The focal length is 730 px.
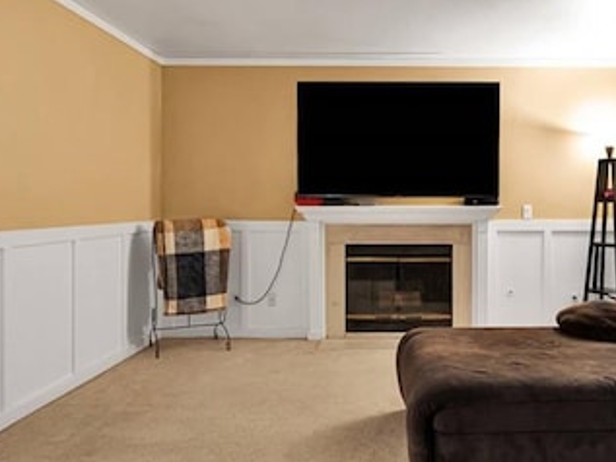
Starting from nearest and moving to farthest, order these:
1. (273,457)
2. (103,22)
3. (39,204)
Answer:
(273,457) < (39,204) < (103,22)

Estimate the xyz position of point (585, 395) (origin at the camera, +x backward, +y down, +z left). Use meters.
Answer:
(-2.61, 0.60, -1.02)

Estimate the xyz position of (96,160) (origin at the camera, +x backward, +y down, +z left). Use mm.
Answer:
(-4877, -465, 1337)

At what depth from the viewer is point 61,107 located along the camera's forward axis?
4.39 metres

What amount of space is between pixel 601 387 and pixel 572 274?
3.32 meters

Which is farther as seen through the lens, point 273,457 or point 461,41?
point 461,41

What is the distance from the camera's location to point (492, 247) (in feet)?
19.1

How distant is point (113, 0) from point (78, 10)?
283mm

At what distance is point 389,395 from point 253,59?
10.1 ft

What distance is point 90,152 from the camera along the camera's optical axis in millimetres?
4789

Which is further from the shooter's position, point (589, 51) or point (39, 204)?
point (589, 51)

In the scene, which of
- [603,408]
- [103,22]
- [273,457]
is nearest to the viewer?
[603,408]

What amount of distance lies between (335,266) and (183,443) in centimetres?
268

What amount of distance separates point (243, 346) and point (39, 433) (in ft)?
7.04

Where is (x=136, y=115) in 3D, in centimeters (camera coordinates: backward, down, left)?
(-557, -87, 125)

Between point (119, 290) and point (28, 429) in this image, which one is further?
point (119, 290)

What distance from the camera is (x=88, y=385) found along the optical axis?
466cm

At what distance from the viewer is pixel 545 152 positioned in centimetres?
576

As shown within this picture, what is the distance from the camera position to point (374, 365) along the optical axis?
4.95 metres

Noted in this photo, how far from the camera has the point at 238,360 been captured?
525 centimetres

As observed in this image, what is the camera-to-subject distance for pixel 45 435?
12.1ft

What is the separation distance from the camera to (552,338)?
3377 mm

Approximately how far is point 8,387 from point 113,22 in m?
2.41
